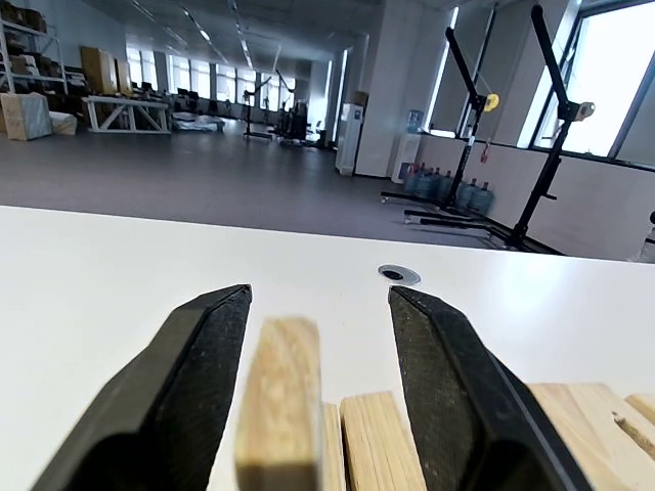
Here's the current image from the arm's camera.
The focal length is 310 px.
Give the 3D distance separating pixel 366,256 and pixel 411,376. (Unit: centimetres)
38.1
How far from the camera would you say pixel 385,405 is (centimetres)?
19.2
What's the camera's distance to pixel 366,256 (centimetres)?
45.7
